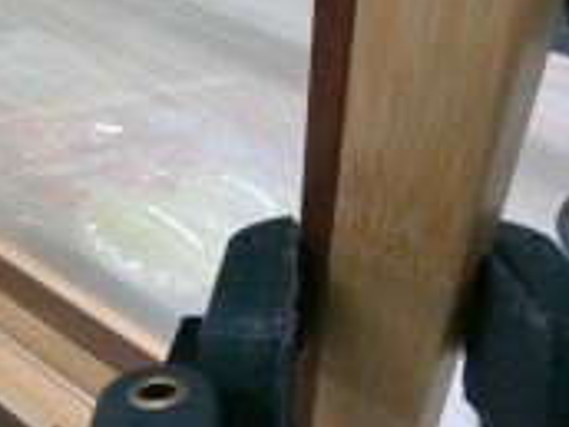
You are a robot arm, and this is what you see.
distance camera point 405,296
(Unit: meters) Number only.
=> 0.087
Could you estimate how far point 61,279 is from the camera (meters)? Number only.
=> 0.209
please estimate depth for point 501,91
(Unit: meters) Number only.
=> 0.070
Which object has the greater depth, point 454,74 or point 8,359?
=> point 8,359
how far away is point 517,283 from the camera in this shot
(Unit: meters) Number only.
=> 0.083
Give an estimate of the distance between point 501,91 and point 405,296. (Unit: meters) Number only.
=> 0.028
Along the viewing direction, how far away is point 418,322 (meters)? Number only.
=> 0.087
